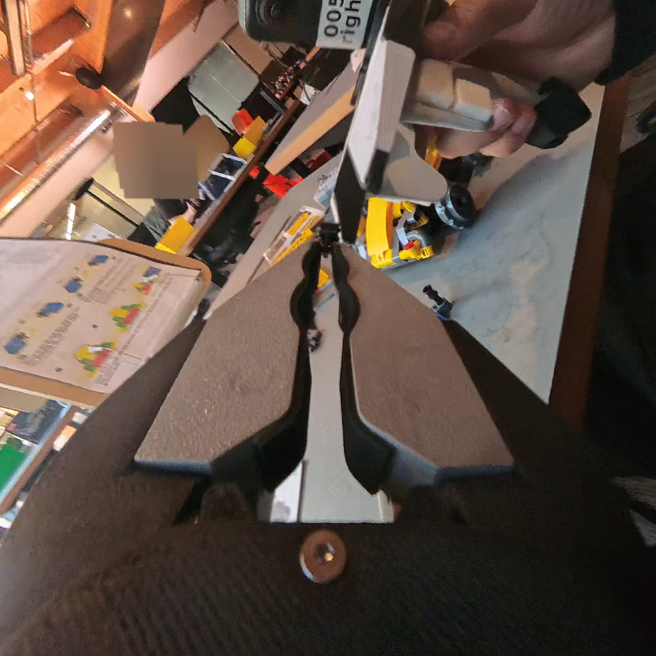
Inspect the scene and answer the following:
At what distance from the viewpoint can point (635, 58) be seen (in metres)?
0.205

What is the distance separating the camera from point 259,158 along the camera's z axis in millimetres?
2090

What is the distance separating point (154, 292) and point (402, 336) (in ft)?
2.235

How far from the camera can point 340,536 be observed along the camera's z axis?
5.6 centimetres

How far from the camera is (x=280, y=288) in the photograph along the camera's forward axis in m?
0.106

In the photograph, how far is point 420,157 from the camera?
20.6cm

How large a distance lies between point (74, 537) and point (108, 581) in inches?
0.47

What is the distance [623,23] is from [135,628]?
301mm

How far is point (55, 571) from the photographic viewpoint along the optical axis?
5.6 cm

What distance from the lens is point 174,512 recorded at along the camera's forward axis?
0.203 ft

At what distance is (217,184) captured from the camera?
2.154m

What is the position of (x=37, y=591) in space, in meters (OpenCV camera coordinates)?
(-0.037, 0.033, 0.054)

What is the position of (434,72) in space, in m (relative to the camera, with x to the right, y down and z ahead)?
(0.047, -0.114, 0.159)

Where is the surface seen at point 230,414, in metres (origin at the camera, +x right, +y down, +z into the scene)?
(-0.018, 0.015, 0.075)

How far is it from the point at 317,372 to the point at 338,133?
618 millimetres

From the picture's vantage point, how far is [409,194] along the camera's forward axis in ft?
0.639
